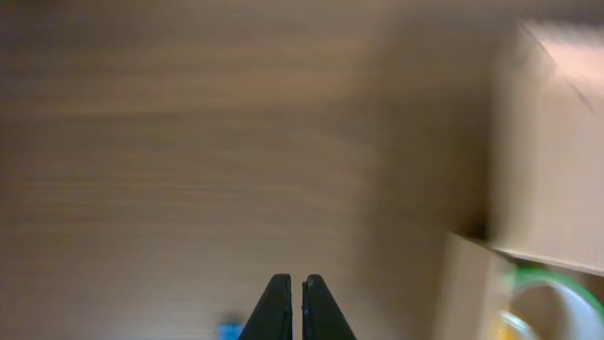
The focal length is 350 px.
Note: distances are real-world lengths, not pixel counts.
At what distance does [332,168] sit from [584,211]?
21.8cm

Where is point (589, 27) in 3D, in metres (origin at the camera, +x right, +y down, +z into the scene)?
(0.255, -0.126, 0.308)

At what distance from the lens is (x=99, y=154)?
0.377m

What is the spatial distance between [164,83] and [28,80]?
171mm

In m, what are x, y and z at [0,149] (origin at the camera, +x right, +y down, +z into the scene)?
(-0.344, -0.024, 0.399)

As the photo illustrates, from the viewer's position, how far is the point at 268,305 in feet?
0.242

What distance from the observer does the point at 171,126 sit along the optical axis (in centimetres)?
36.6

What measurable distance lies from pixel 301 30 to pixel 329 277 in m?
0.242

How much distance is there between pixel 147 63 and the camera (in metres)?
0.376

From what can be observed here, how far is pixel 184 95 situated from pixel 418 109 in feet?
0.773

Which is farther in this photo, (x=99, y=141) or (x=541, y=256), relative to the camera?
(x=99, y=141)

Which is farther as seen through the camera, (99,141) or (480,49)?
(99,141)

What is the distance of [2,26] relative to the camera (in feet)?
1.349

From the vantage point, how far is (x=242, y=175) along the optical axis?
34.9cm

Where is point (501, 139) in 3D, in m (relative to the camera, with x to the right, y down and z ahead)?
(0.178, -0.027, 0.313)

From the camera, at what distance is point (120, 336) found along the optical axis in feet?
1.175

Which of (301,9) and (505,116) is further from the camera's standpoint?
(301,9)

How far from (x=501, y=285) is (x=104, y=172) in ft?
1.318

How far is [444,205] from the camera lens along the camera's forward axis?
0.316 metres

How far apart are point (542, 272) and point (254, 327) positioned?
1.060 feet

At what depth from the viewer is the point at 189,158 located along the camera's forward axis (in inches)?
14.17
